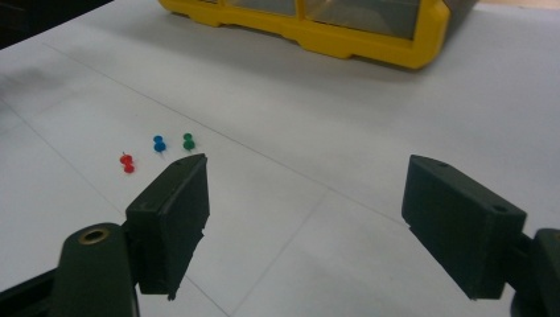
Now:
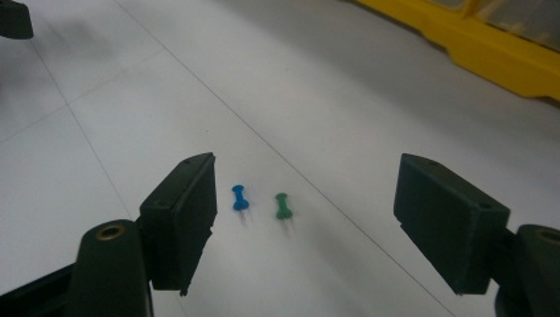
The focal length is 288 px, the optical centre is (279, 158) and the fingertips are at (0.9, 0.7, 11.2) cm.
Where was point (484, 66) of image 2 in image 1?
[320, 46]
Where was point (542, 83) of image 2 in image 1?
[348, 47]
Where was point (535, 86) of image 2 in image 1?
[347, 49]
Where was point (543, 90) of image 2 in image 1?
[350, 50]
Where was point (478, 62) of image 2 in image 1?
[317, 45]
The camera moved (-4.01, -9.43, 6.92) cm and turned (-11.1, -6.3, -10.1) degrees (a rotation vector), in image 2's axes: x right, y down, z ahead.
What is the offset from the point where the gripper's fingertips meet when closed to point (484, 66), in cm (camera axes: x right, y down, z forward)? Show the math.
Match in image 1: (320, 46)
Lens distortion: small
Corrected for the turn = (320, 46) rotated by (11.1, 6.3, 10.1) degrees = (386, -15)
Disparity in x = 386 - 484 = -98 px
Pixels from centre = 386 - 279 = 107 px
Depth = (focal length × move right - pixels from centre × move ahead) / disparity = (288 × (-4.01) - 107 × 6.92) / (-98) = (-1154.88 - 740.44) / (-98) = -1895.32 / (-98) = 19.3 cm
Right of the camera ≈ 13.9 cm
Down from the camera ≈ -6.2 cm
From the fingertips = (right, down, depth) - fingertips = (13.9, -6.2, 19.3) - (0.9, 0.7, 11.2) = (13.0, -6.9, 8.1) cm
Between the fingers? no
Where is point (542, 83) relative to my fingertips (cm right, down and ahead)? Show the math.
Match in image 1: (348, 47)
Lens distortion: small
Corrected for the turn = (348, 47) rotated by (11.1, 6.3, 10.1) degrees = (418, -10)
Disparity in x = 418 - 542 = -124 px
Pixels from centre = 418 - 279 = 139 px
Depth = (focal length × move right - pixels from centre × move ahead) / disparity = (288 × (-4.01) - 139 × 6.92) / (-124) = (-1154.88 - 961.88) / (-124) = -2116.76 / (-124) = 17.1 cm
Right of the camera ≈ 15.8 cm
Down from the camera ≈ -4.4 cm
From the fingertips = (right, down, depth) - fingertips = (15.8, -4.4, 17.1) - (0.9, 0.7, 11.2) = (14.9, -5.1, 5.9) cm
Between the fingers? no
